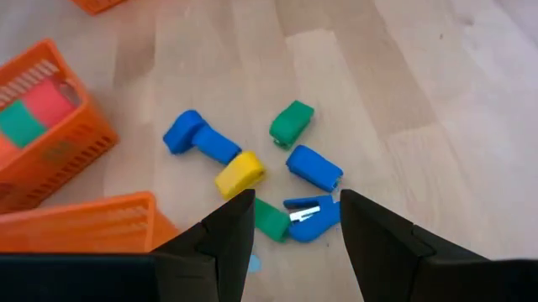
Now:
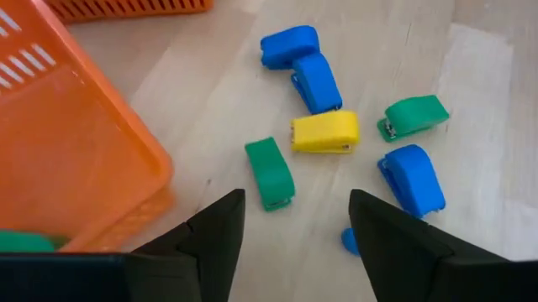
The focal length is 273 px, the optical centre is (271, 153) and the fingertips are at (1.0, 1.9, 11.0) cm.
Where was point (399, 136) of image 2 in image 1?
[291, 142]
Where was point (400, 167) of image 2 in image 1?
[298, 167]
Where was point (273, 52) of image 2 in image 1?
[175, 142]
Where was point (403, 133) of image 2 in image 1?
[291, 139]
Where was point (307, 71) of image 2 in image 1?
[203, 143]
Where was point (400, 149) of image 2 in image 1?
[293, 153]
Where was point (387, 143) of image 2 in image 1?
[287, 150]
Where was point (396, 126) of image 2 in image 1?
[282, 139]
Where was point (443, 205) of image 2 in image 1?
[342, 173]
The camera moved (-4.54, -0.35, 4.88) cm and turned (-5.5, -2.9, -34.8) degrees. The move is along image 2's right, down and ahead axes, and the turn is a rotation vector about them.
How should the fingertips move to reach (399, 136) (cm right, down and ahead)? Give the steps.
Match in image 1: (291, 142)
Lens distortion: small
With the camera's turn undone = (291, 142) rotated by (5.5, 2.9, 34.8) degrees = (315, 135)
Disparity in x = 315 − 399 = -84 px
Pixels from centre = 315 − 271 = 44 px
Depth = (focal length × move right − pixels from centre × move ahead) ÷ disparity = (273 × (-4.54) − 44 × 4.88) ÷ (-84) = (-1239.42 − 214.72) ÷ (-84) = -1454.14 ÷ (-84) = 17.3 cm
Right of the camera = (x − centre x) × depth ÷ focal length = (399 − 271) × 17.3 ÷ 273 = 8.1 cm
Down from the camera = (y − centre y) × depth ÷ focal length = (136 − 153) × 17.3 ÷ 273 = -1.1 cm
Offset = (right, down, depth) − fingertips = (8.1, -1.1, 17.3) − (1.0, 1.9, 11.0) = (7.1, -3.0, 6.3) cm
Is that point where the fingertips would close? no
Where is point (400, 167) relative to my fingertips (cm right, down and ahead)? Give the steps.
Match in image 1: (298, 167)
Lens distortion: small
With the camera's turn undone = (298, 167) rotated by (5.5, 2.9, 34.8) degrees = (306, 159)
Disparity in x = 306 − 400 = -94 px
Pixels from centre = 306 − 271 = 35 px
Depth = (focal length × move right − pixels from centre × move ahead) ÷ disparity = (273 × (-4.54) − 35 × 4.88) ÷ (-94) = (-1239.42 − 170.8) ÷ (-94) = -1410.22 ÷ (-94) = 15.0 cm
Right of the camera = (x − centre x) × depth ÷ focal length = (400 − 271) × 15.0 ÷ 273 = 7.1 cm
Down from the camera = (y − centre y) × depth ÷ focal length = (167 − 153) × 15.0 ÷ 273 = 0.8 cm
Offset = (right, down, depth) − fingertips = (7.1, 0.8, 15.0) − (1.0, 1.9, 11.0) = (6.1, -1.1, 4.0) cm
Is that point where the fingertips would close? no
